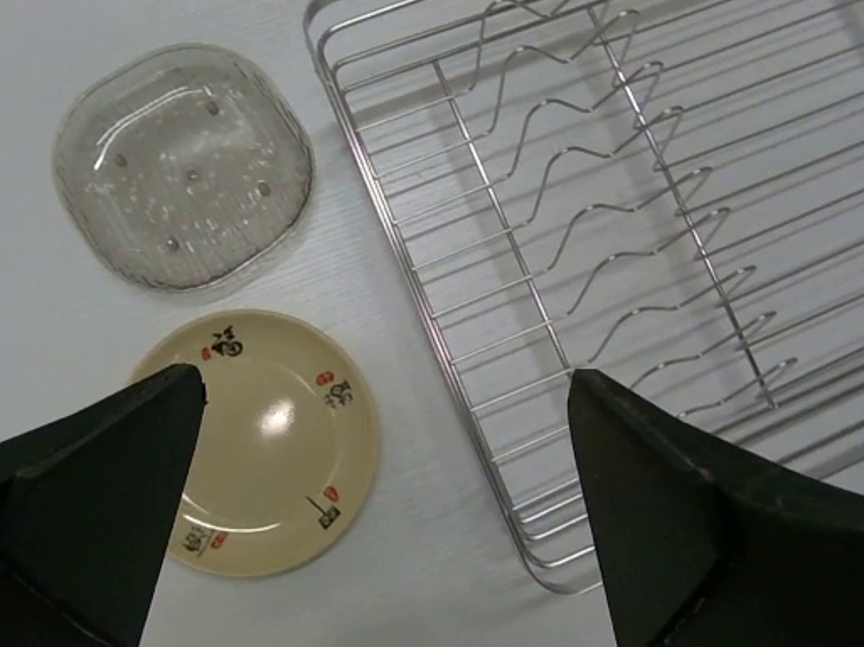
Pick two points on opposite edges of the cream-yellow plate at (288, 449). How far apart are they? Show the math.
Physical size ~ 15.1 cm
Edges: (239, 311), (289, 568)
Size in the image = sqrt((289 - 239)**2 + (568 - 311)**2) = 262 px
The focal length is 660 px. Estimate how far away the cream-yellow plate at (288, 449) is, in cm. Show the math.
Distance from the camera = focal length * physical size / size in the image = 660 * 15.1 / 262 = 38.0 cm
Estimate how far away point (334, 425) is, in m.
0.395
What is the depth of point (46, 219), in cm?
40.0
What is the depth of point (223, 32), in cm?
42.4
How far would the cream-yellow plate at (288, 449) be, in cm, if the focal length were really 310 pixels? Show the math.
Distance from the camera = focal length * physical size / size in the image = 310 * 15.1 / 262 = 17.9 cm
